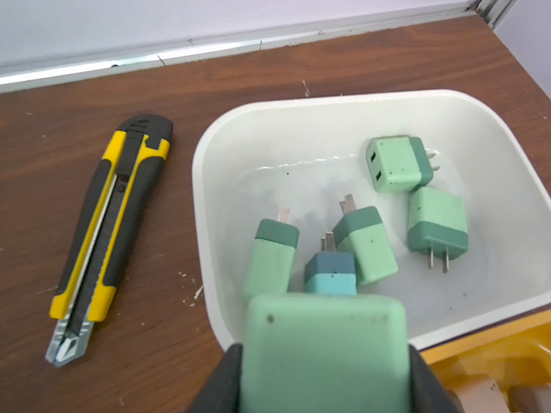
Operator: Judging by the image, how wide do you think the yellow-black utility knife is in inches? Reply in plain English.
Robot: About 1.5 inches, judging by the image.
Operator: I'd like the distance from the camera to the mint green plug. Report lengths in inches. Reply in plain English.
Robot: I'd estimate 2.9 inches.
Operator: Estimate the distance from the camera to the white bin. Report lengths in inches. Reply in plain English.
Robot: The depth is 7.7 inches.
